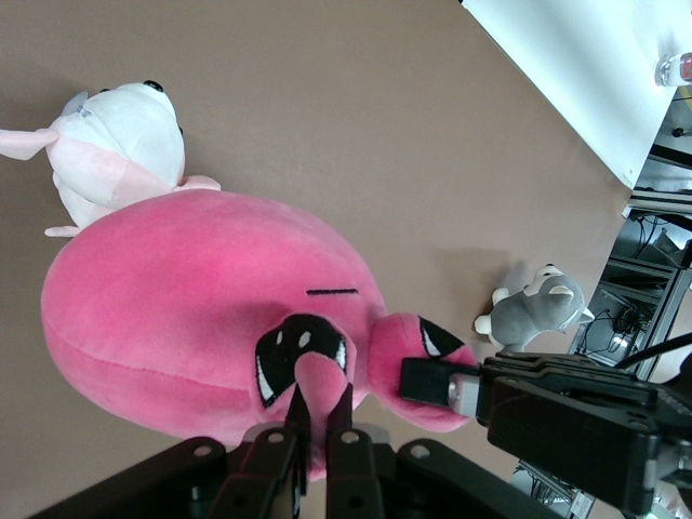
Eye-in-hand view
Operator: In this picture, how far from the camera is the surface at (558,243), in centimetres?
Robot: Approximately 97.8 centimetres.
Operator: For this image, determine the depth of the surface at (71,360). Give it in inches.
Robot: Approximately 7.1 inches.
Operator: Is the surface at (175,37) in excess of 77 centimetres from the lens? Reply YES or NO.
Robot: NO.
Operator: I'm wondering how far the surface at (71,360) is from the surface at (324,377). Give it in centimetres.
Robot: Approximately 11.7 centimetres.
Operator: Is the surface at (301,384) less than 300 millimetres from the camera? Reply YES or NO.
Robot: YES.
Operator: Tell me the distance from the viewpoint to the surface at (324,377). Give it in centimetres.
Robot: Approximately 14.5 centimetres.
